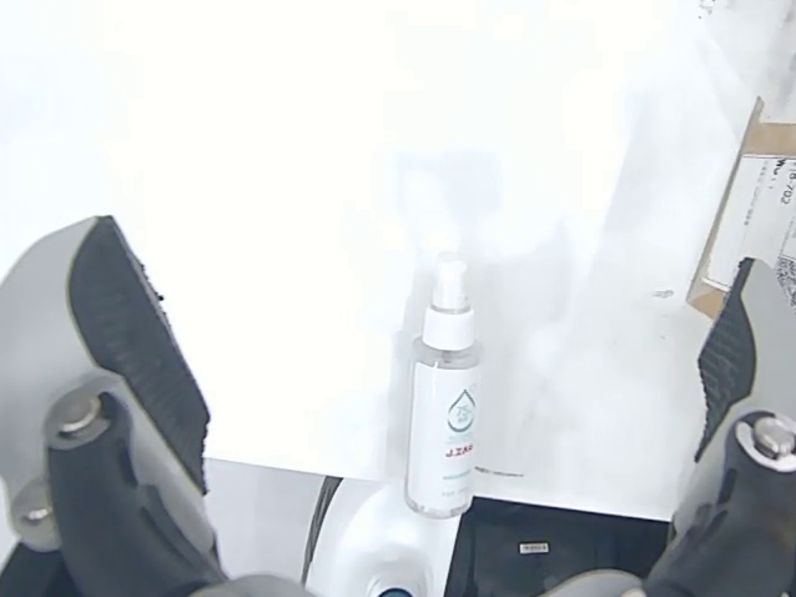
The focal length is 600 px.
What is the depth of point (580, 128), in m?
0.323
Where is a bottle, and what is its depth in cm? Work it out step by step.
Position in the image: (443, 351)
Edges: (437, 517), (452, 254)
Size in pixels = √((452 − 437)² + (517 − 254)²) = 263 px
True size ≈ 14.2 cm
Depth = focal length × true size / size in pixels = 600 × 14.2 / 263 = 32.4 cm
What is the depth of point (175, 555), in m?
0.068
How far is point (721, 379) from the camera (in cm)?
10.9
